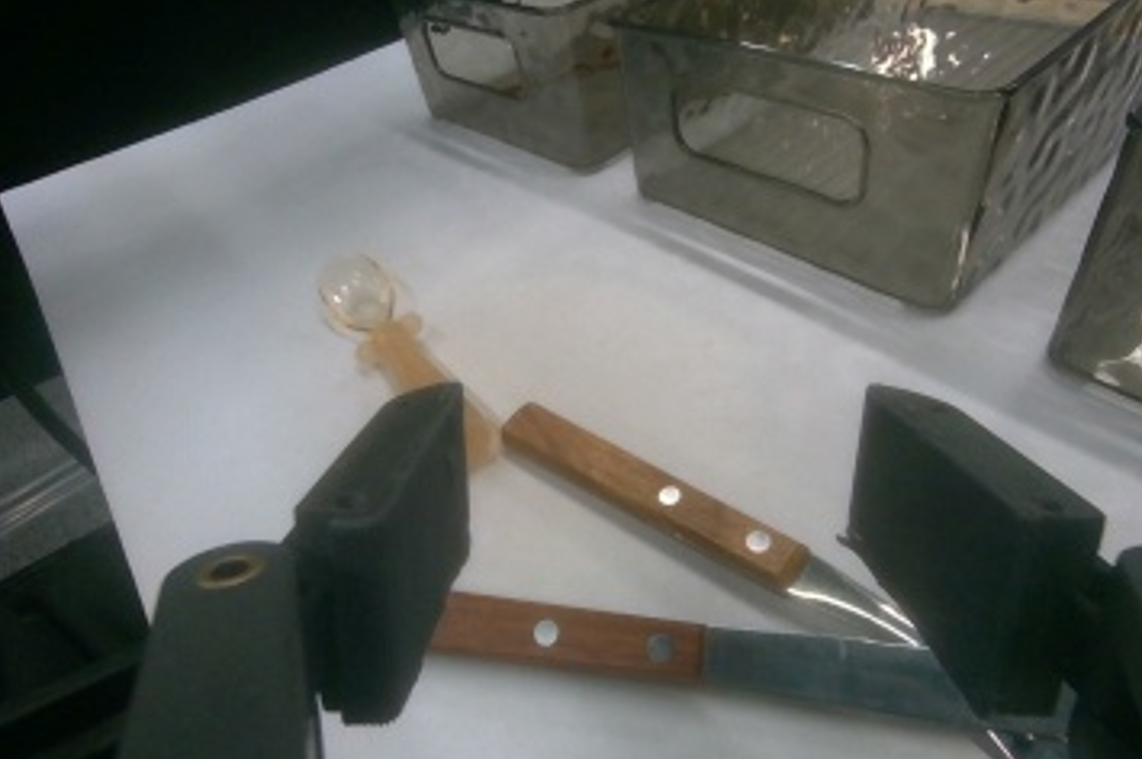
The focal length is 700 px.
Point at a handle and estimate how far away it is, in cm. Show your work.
Location: (571, 451)
Edge pixels: (642, 520), (666, 474)
Size in pixels = √((666 - 642)² + (520 - 474)²) = 52 px
True size ≈ 1.4 cm
Depth = focal length · true size / size in pixels = 700 · 1.4 / 52 = 18.8 cm
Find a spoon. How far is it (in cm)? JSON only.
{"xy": [358, 287], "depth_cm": 30.1}
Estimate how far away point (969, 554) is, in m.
0.075
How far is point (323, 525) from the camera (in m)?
0.067
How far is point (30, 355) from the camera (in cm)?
115.4
